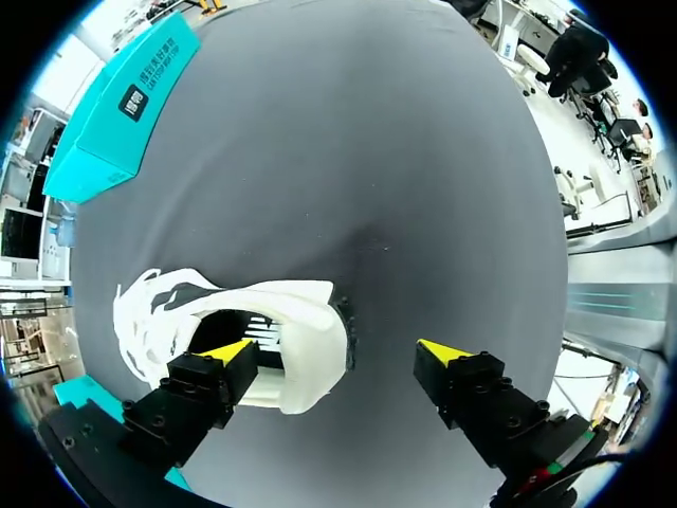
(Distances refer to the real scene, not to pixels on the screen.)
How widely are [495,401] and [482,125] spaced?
0.316 m

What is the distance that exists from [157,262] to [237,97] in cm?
24.5

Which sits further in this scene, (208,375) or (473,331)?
(473,331)

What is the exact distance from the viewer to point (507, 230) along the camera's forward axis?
0.203 meters

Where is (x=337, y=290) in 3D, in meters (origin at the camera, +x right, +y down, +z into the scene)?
(0.001, 0.029, 0.206)

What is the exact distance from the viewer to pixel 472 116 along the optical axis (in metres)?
0.214

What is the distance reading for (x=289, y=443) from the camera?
0.196 m

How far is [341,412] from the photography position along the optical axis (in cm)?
19.7

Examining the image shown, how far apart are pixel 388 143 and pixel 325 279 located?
0.159m

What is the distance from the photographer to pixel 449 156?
21.1cm

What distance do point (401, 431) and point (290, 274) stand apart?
0.716 feet

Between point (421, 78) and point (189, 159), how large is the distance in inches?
13.10

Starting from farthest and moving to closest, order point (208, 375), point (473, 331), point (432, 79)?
point (432, 79)
point (473, 331)
point (208, 375)

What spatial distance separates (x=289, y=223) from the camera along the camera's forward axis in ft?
0.694

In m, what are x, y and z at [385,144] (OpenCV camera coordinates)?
(0.052, -0.123, 0.214)

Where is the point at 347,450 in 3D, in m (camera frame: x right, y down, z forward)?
(0.013, 0.226, 0.193)

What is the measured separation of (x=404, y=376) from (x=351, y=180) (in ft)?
0.672

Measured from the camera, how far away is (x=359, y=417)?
0.196 metres

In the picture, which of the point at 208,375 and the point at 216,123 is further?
the point at 216,123

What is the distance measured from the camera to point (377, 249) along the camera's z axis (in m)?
0.207

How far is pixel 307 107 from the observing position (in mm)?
221

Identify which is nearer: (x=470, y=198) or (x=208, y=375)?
(x=208, y=375)

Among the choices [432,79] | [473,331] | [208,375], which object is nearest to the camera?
[208,375]
